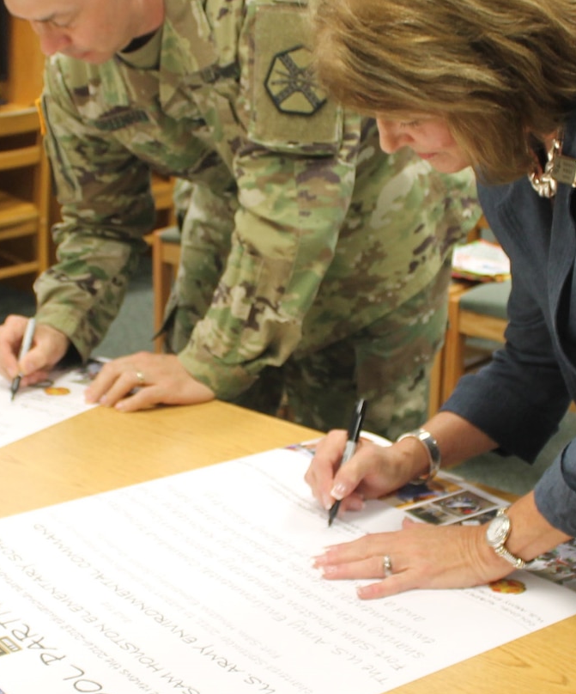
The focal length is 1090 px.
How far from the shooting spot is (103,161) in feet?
5.60

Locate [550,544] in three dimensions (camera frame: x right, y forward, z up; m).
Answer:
(0.25, 1.03, -0.19)

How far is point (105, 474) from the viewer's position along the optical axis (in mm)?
1276

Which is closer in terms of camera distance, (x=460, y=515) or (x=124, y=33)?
(x=460, y=515)

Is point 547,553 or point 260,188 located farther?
point 260,188

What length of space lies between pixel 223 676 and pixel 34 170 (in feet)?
12.0

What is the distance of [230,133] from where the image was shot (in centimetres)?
155

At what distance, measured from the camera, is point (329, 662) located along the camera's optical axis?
91 cm

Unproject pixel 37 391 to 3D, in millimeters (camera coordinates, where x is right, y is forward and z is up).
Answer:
(-353, 1541, -62)

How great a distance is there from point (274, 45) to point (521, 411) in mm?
572

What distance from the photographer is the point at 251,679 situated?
2.91ft

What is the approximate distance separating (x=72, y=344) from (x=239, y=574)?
2.22ft

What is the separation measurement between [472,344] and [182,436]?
271 cm

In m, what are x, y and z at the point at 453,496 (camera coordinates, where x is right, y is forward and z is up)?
(0.19, 1.23, -0.17)

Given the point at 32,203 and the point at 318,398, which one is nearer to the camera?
the point at 318,398

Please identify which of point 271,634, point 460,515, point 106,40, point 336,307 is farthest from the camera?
point 336,307

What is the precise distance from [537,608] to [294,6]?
83 cm

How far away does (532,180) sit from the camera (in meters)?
1.06

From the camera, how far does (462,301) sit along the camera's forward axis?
3.15 meters

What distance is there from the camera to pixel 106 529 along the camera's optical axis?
114cm

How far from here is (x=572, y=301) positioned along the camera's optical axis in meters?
1.07

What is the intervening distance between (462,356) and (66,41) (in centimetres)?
204

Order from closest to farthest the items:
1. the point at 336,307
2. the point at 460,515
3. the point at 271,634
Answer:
the point at 271,634
the point at 460,515
the point at 336,307
